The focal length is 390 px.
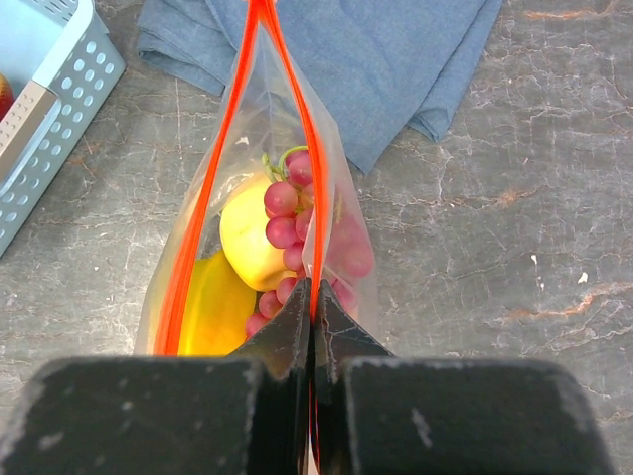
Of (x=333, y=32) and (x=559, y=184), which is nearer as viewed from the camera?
(x=333, y=32)

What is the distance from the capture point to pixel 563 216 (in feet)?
1.116

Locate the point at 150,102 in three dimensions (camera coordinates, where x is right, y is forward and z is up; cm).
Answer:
(-13.5, 31.9, 11.0)

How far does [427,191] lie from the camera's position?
1.090ft

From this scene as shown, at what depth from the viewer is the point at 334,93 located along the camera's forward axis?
1.028 feet

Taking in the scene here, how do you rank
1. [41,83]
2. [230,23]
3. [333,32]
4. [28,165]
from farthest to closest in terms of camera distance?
[333,32]
[230,23]
[28,165]
[41,83]

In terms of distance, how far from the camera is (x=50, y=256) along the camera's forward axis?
12.06 inches

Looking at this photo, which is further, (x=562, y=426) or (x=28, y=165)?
(x=28, y=165)

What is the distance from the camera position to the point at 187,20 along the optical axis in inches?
11.73

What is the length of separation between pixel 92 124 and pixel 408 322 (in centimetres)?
30.4

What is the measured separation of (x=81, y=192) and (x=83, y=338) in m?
0.115

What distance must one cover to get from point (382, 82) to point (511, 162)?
0.436 ft

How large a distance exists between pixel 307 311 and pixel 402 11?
12.23 inches

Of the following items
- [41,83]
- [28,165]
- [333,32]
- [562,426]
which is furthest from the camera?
[333,32]

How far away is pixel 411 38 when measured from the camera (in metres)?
0.324

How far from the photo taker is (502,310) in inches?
13.02

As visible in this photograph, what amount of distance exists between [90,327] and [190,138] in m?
0.169

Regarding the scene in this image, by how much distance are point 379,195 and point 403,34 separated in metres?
0.135

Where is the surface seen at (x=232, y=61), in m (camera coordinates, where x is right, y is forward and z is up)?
(-0.065, 0.306, 0.137)

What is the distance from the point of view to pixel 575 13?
0.353 meters

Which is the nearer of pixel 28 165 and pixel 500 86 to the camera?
pixel 28 165

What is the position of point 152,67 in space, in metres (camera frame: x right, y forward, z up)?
(-0.135, 0.321, 0.139)

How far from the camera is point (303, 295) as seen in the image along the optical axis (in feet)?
0.413
